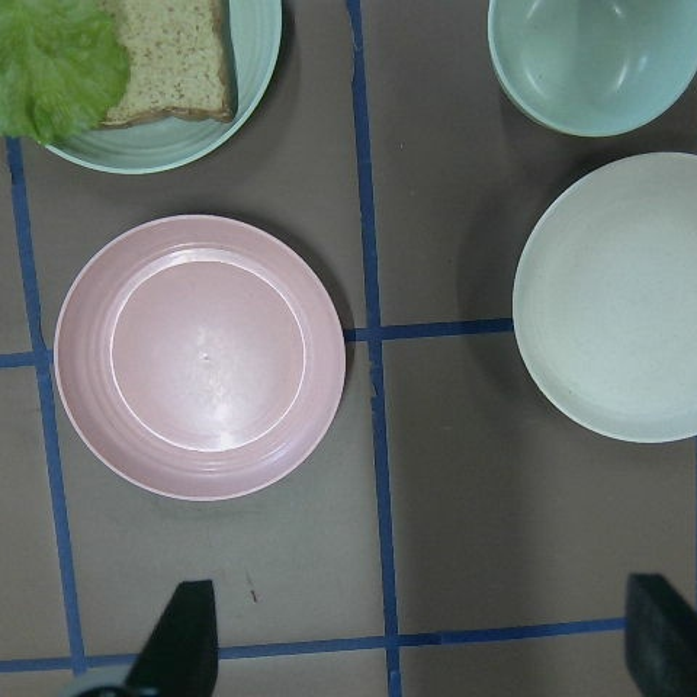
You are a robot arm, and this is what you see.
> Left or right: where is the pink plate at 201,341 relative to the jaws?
Left.
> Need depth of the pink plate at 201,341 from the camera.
492 millimetres.
